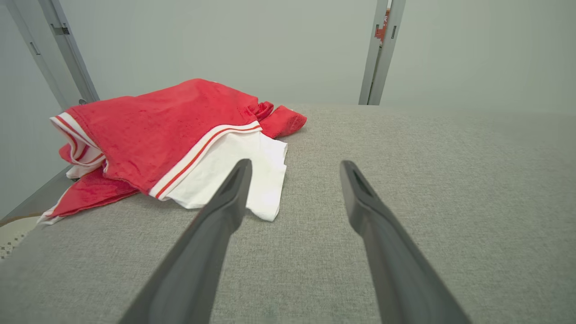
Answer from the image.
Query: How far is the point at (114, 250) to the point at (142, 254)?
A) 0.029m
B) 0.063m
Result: A
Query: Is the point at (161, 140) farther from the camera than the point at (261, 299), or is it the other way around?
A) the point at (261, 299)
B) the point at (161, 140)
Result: B
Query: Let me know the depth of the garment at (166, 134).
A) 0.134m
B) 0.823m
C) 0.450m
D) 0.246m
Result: D
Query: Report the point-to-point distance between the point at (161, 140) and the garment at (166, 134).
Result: 0.008m
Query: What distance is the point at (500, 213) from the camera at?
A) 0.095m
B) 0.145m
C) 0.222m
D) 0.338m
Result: C
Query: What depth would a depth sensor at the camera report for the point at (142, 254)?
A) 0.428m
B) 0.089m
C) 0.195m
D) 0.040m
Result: C
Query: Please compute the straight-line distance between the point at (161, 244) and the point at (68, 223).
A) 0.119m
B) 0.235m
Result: A
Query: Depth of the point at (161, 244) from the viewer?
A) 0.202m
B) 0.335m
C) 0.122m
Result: A
